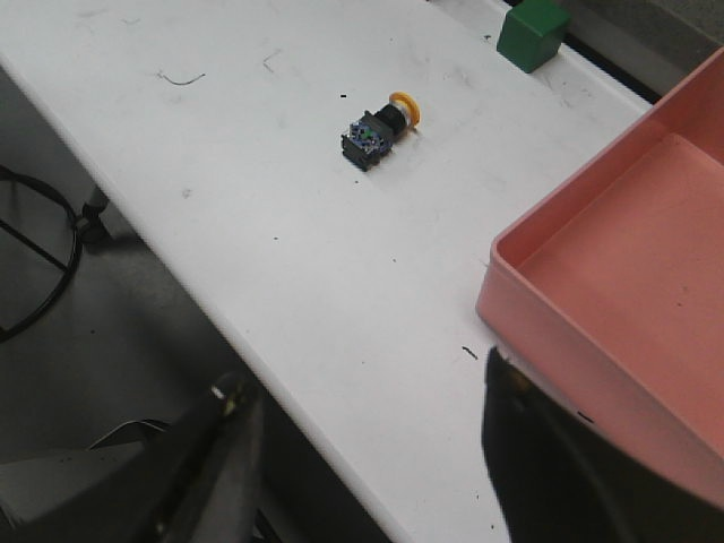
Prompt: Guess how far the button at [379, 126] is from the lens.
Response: 0.520m

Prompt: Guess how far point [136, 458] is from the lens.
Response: 0.081m

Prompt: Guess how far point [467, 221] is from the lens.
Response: 0.510m

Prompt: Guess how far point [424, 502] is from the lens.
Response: 0.398m

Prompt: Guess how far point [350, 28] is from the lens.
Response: 0.620m

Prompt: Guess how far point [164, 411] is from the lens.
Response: 1.145m

